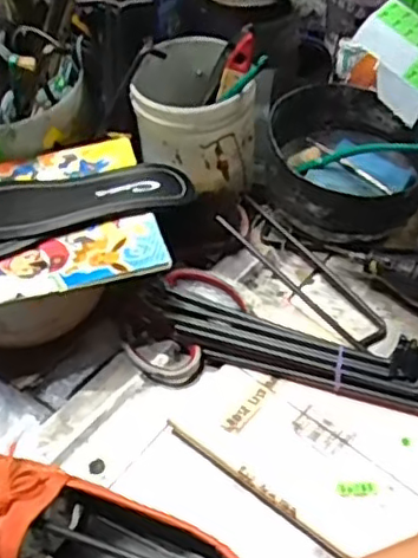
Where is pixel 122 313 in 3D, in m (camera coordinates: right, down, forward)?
(-0.077, 0.031, 0.646)

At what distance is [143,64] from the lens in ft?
2.270

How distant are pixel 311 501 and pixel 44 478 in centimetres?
18.9

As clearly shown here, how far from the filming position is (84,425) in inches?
22.78

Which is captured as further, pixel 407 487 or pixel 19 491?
pixel 407 487

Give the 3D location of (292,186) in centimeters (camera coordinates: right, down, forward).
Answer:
(7.6, -8.4, 65.8)

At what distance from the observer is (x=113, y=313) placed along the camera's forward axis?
64.5 cm

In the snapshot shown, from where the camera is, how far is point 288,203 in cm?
68.2

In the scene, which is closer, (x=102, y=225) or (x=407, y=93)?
(x=407, y=93)

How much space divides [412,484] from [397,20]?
0.346 m

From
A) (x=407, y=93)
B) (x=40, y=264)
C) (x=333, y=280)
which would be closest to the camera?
(x=407, y=93)

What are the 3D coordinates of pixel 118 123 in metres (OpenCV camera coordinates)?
(-0.085, -0.145, 0.687)

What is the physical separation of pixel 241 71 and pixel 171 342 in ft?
0.839

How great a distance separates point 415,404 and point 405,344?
48 millimetres

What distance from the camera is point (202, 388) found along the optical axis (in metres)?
0.598

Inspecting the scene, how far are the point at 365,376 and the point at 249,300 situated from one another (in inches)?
5.35

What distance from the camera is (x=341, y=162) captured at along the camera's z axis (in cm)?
73.3

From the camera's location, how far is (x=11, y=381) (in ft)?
2.033

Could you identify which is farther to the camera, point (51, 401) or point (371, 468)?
point (51, 401)

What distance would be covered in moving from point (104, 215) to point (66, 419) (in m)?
0.171

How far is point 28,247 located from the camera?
1.955ft

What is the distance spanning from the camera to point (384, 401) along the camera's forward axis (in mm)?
568

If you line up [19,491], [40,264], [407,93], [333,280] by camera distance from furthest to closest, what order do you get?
[333,280], [40,264], [407,93], [19,491]
